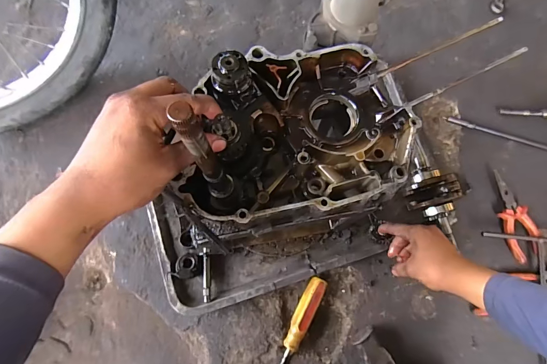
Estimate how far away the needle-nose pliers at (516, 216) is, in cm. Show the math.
Edges: (493, 169), (536, 256)
Physical size across the view: about 16.8 cm
Size in pixels = sqrt((536 - 493)^2 + (256 - 169)^2) = 97 px
Focal length: about 320 px
Distance from the camera = focal length * physical size / size in pixels = 320 * 16.8 / 97 = 55.4 cm
